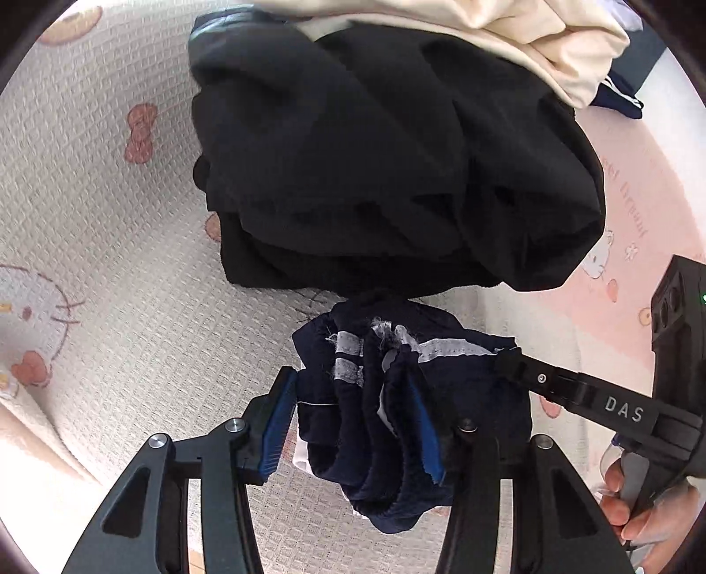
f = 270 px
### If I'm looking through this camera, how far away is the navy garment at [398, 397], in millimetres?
approx. 100 mm

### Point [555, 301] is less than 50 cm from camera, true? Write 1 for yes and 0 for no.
1

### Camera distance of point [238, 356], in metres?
approx. 0.184 m

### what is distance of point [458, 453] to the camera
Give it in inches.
approx. 2.5 in

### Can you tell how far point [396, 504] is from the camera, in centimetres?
approx. 8.2 cm

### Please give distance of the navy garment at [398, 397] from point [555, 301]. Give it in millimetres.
approx. 360 mm

